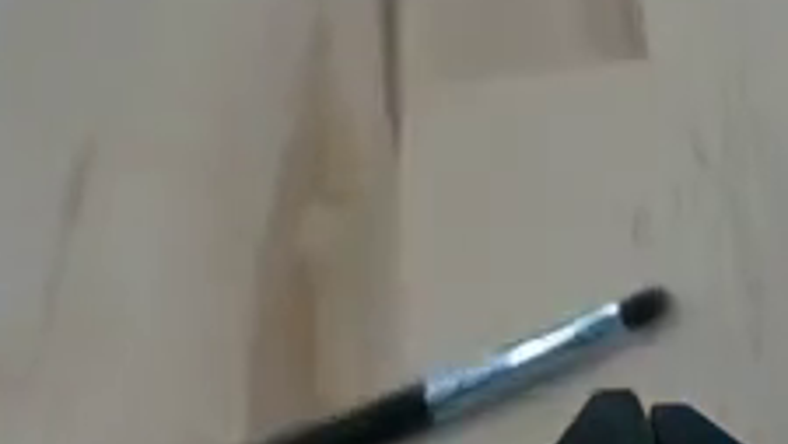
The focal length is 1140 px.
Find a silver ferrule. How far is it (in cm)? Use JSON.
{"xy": [464, 386], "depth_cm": 16.6}
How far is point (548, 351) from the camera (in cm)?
16.8
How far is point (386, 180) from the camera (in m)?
0.188
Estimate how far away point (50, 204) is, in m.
0.192
